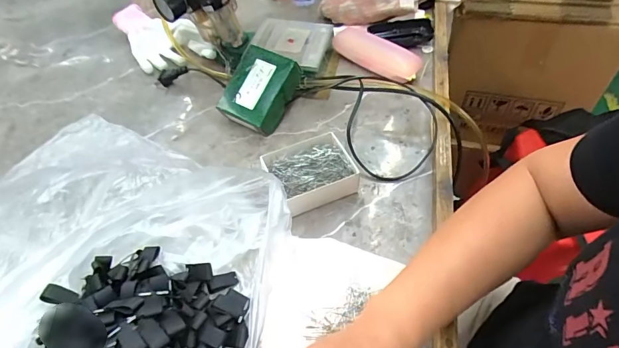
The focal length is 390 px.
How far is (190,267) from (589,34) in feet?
2.637

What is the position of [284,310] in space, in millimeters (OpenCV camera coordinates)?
(-26, 140, 401)

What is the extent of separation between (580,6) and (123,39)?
79.8 centimetres

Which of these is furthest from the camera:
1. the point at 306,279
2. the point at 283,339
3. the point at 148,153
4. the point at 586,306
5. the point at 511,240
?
the point at 148,153

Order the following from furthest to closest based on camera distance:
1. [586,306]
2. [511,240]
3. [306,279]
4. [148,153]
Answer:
1. [148,153]
2. [306,279]
3. [511,240]
4. [586,306]

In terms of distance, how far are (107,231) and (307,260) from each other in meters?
0.218

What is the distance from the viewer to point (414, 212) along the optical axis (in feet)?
1.559

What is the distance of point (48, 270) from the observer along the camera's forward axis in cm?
38.8

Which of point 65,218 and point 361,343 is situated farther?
point 65,218

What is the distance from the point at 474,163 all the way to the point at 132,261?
80.0 centimetres

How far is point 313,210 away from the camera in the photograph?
47.4 cm

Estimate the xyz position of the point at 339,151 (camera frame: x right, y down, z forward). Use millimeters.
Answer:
(38, -28, 487)

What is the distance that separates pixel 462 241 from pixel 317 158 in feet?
0.651

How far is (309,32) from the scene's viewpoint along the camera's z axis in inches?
24.64

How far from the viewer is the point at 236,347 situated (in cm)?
37.5

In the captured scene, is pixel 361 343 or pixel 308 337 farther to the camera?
pixel 308 337

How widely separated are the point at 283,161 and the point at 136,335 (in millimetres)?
235

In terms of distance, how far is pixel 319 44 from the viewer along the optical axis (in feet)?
2.010

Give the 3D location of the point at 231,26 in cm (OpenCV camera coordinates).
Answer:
(-10.8, -20.4, 54.4)

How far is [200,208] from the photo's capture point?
0.459 metres

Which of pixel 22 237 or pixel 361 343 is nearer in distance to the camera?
pixel 361 343

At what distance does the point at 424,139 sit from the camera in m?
0.545

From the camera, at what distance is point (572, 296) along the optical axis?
0.850ft
